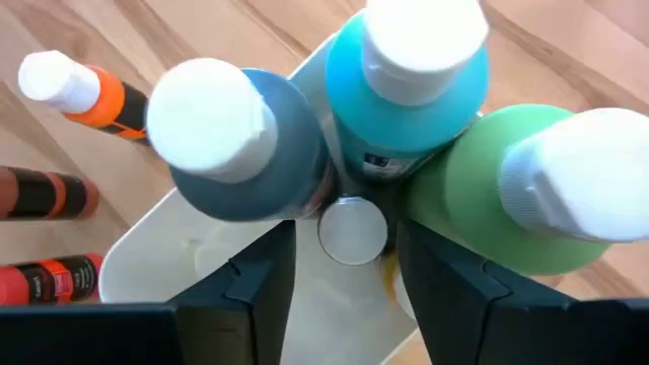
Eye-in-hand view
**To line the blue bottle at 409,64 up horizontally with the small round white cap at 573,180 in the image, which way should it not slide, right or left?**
Left

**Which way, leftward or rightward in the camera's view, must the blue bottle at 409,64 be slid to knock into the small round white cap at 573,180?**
Rightward

